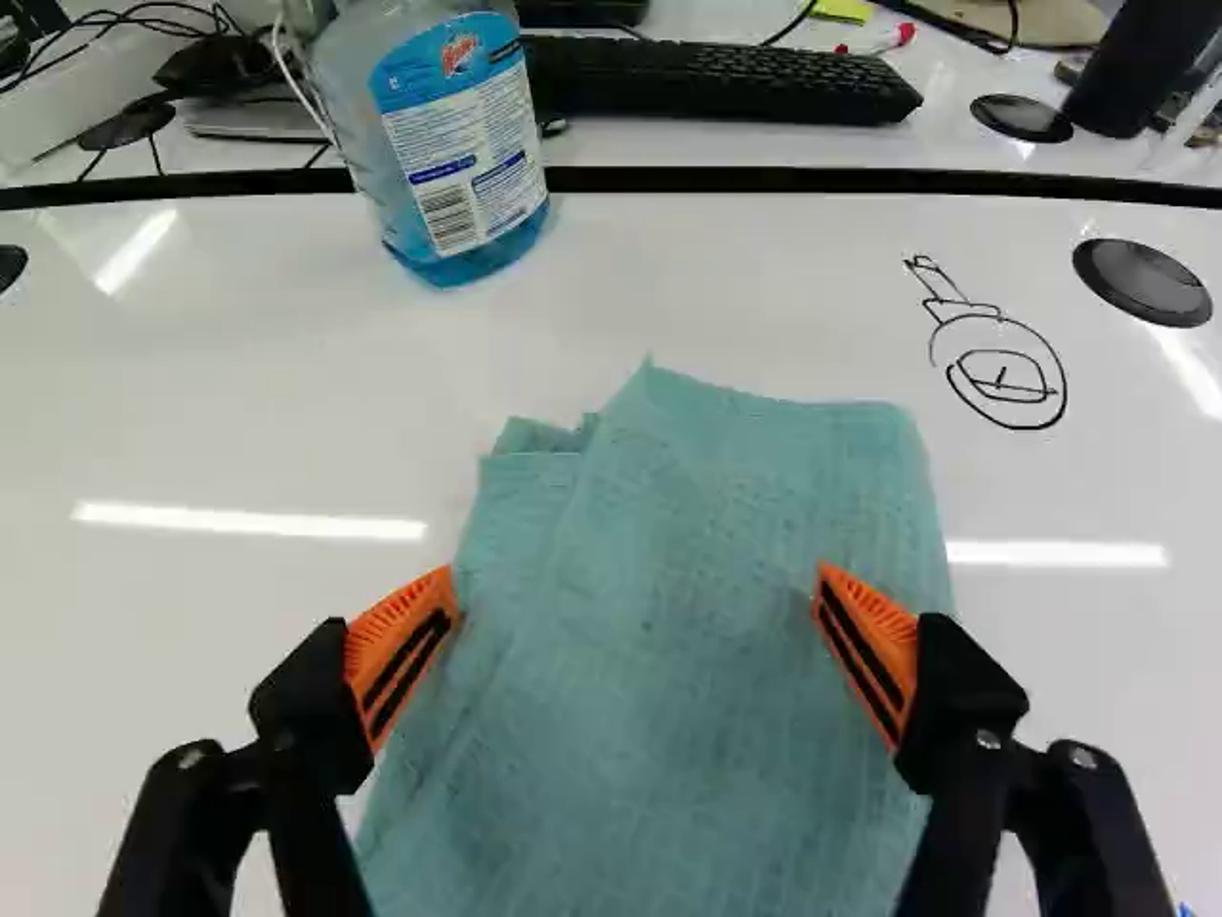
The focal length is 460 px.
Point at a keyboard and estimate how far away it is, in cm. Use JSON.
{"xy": [579, 75], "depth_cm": 37.1}
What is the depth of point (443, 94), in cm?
21.6
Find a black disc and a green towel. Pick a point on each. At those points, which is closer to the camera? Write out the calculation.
Black disc: at (1016, 115), depth ≈ 39.8 cm
Green towel: at (638, 736), depth ≈ 15.6 cm
Comparison: 15.6 < 39.8
Answer: green towel
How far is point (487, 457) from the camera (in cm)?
21.7
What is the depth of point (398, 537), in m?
0.199
